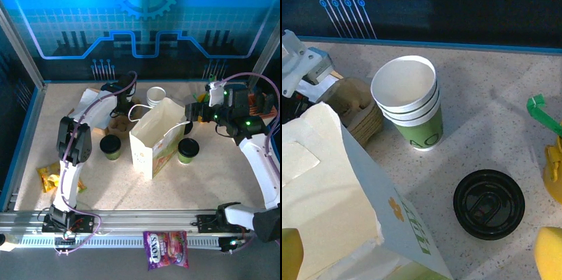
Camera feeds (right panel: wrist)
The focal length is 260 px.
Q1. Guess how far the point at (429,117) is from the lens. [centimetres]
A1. approximately 36 centimetres

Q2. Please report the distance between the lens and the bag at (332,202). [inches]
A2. approximately 10 inches

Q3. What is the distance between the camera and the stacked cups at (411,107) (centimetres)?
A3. approximately 33 centimetres

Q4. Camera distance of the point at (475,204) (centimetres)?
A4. approximately 36 centimetres

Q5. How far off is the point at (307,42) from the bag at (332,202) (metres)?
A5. approximately 0.59 metres

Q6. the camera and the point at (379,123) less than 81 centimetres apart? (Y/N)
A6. Y

